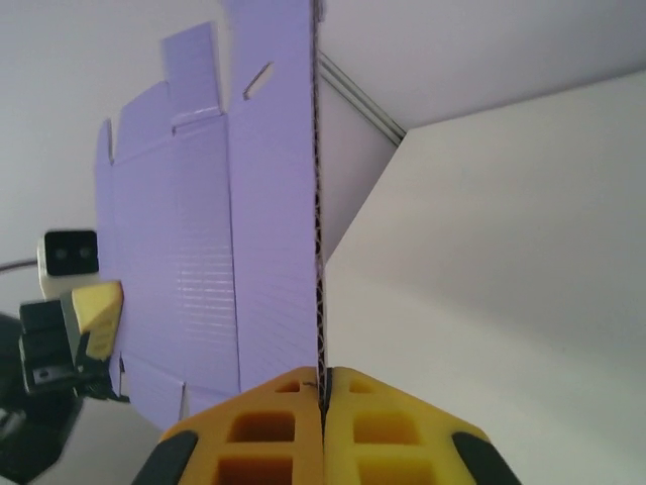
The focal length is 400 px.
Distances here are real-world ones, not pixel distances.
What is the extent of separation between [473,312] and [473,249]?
0.10 m

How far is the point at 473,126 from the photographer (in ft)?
2.22

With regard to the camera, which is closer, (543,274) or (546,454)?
(546,454)

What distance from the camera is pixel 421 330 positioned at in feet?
1.66

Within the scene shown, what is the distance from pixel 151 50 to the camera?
27.47 inches

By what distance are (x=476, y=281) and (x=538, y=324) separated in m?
0.10

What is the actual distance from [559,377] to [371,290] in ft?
1.08

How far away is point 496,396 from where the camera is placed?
381 millimetres

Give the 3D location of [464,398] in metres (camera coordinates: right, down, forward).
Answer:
(0.144, 0.162, 0.405)

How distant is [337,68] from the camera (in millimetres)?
815

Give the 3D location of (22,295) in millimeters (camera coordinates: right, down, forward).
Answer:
(-523, 93, 673)

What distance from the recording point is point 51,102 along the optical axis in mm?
654

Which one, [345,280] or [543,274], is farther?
[345,280]

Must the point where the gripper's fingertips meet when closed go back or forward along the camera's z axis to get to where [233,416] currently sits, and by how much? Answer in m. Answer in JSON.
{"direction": "back", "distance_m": 0.025}

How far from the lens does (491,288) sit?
458 mm

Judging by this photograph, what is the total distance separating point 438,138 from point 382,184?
0.480 feet

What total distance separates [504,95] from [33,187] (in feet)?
2.62

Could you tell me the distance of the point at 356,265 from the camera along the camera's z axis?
28.74 inches

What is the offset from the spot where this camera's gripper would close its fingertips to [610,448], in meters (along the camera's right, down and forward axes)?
(0.210, 0.117, 0.196)

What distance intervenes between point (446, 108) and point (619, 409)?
23.11 inches

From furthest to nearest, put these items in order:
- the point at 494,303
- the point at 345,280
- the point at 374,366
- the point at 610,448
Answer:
the point at 345,280 > the point at 374,366 > the point at 494,303 > the point at 610,448

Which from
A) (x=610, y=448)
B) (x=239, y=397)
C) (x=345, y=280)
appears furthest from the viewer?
(x=345, y=280)

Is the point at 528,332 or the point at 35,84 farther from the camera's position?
the point at 35,84

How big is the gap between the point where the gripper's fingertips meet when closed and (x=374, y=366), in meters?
0.47

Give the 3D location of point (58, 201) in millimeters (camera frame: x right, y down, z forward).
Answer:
(-462, -69, 675)

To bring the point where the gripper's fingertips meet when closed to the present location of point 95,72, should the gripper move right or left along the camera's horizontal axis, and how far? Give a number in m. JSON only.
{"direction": "left", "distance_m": 0.396}

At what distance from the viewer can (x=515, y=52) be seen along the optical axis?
55.7cm
